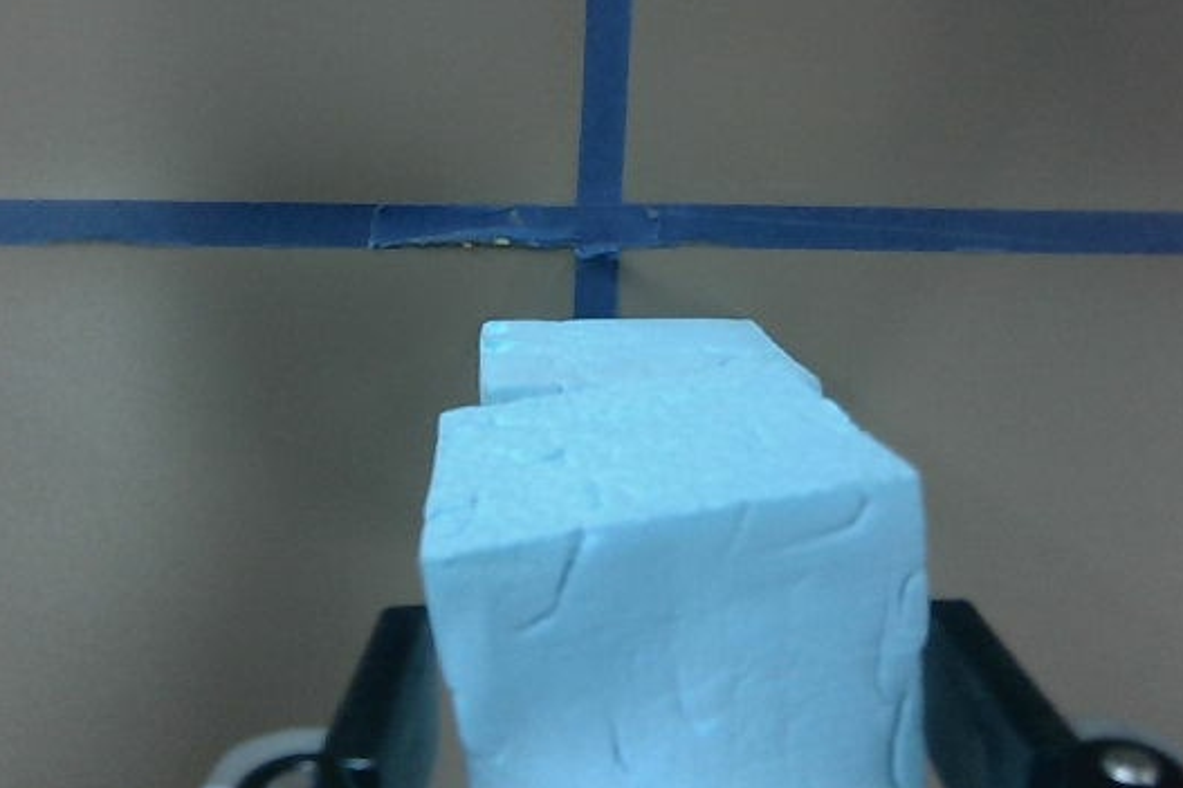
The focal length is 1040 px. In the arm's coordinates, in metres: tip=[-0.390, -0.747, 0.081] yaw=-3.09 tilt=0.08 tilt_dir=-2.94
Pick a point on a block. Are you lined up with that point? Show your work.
Block: at (672, 566)
Going straight down, the gripper lands at: (672, 646)
Error right in the image ≈ -0.004 m
Error up in the image ≈ 0.024 m
Image right, in the arm's axes = (cos(yaw), sin(yaw)) = (cos(-3.09), sin(-3.09)) = (-0.999, -0.052)
Image up, in the arm's axes = (-sin(yaw), cos(yaw)) = (0.052, -0.999)
Move = error right × image right + error up × image up = -0.004 × (-0.999, -0.052) + 0.024 × (0.052, -0.999) = (0.005, -0.024) m
Target = tip + move = (-0.390, -0.747) + (0.005, -0.024) = (-0.385, -0.771) m
Length of the move = √(0.005² + (-0.024)²) = 0.025 m
Lined up (within 0.02 m)? 0.025 ≥ 0.02, so no
